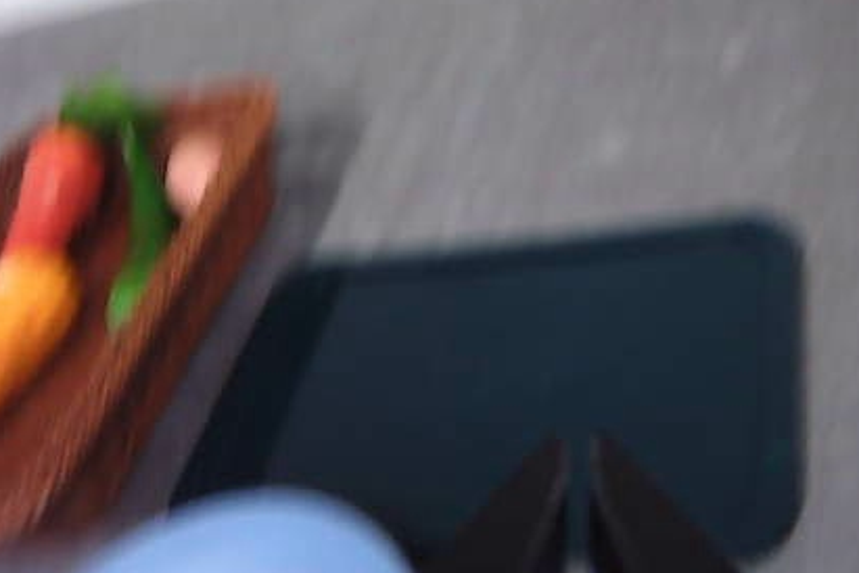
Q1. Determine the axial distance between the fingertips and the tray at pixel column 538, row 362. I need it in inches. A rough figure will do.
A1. 10 in.

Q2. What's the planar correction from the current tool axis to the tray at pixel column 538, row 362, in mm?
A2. Left: 15 mm, down: 124 mm.

